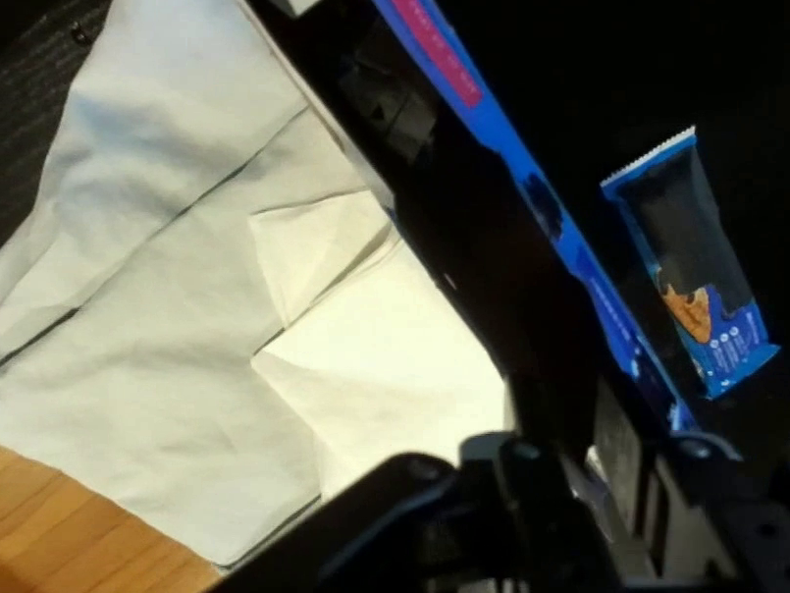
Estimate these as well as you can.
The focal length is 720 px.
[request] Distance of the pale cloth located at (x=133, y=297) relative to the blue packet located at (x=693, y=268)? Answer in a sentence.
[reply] The 3D distance between the blue packet and the pale cloth comes to 27.0 centimetres.
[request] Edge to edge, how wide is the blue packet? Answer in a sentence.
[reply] The blue packet is approximately 4.4 centimetres in width.
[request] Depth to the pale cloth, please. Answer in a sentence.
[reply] The picture puts the pale cloth at a depth of 32.7 centimetres.
